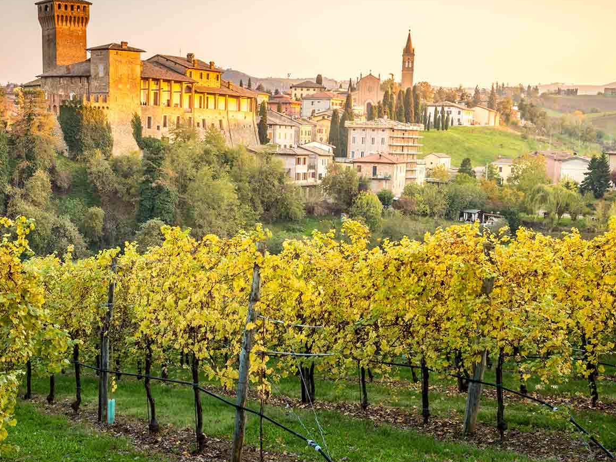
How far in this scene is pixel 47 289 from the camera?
22797 millimetres

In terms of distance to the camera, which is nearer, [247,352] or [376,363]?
[247,352]

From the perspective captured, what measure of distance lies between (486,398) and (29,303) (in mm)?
17199

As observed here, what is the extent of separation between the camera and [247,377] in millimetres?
15530

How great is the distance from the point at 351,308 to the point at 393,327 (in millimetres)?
2146

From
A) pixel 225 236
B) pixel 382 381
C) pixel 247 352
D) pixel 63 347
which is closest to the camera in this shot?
pixel 63 347

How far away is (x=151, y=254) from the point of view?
21349mm

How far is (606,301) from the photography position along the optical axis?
20.4 metres

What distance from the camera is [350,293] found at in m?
21.1

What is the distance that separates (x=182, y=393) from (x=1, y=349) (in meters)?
13.3

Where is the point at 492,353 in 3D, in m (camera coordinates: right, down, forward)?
(4.56, 3.06, 18.00)

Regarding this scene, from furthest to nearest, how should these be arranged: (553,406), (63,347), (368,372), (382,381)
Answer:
1. (368,372)
2. (382,381)
3. (553,406)
4. (63,347)

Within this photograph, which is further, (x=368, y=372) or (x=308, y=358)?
(x=368, y=372)

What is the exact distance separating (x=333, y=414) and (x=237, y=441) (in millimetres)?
6382

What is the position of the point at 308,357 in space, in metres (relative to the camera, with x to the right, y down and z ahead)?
(0.01, 3.84, 21.50)

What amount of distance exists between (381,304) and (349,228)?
16.5 ft

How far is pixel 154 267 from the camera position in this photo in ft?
66.0

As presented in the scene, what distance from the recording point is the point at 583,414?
21.0 meters

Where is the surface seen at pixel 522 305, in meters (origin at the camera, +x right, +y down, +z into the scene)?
(5.05, 1.79, 17.26)

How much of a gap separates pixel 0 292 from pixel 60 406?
1325 cm

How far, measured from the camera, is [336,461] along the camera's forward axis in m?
16.6

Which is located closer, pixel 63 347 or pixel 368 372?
pixel 63 347

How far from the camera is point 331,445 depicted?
705 inches
